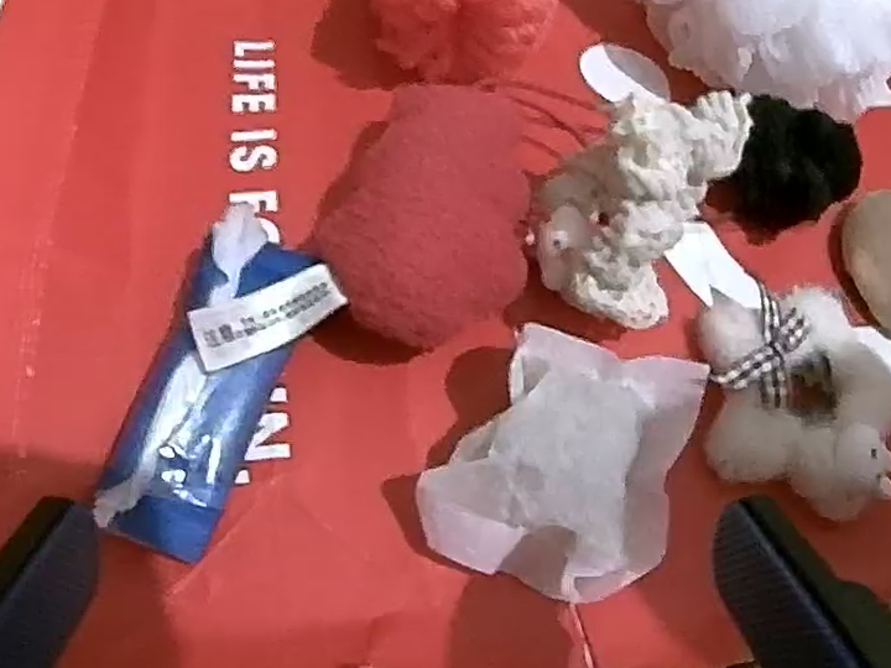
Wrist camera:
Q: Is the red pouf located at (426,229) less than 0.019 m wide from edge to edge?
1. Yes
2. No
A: 2. No
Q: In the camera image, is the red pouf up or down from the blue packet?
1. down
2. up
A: 2. up
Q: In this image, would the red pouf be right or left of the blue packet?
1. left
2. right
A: 2. right
